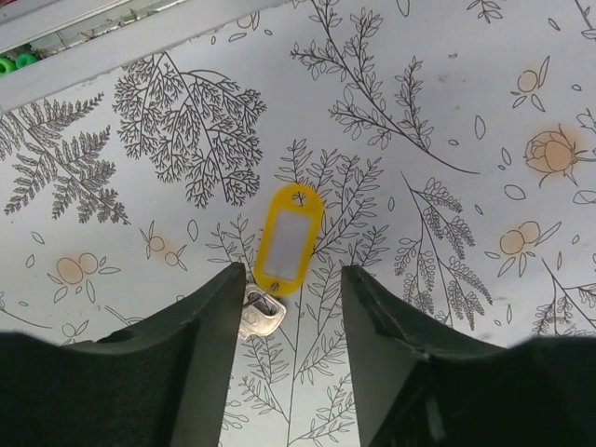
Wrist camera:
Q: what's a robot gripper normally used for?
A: It's used to grasp, hold and move objects.
Q: How long would a straight line from point (305, 19) to the point located at (288, 240) be? No need to be exact.
A: Approximately 9 centimeters.
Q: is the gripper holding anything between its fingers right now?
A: No, the fingers are open.
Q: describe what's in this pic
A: Two dark gripper fingers reach over a white surface printed with leaves and flowers, where a yellow tag-like piece with a pale centre lies next to a small shiny metallic item, with a metal rail at the top left.
Q: I want to know how far the point located at (288, 240) is from the camera. No need to be exact.
A: 15 centimeters or so.
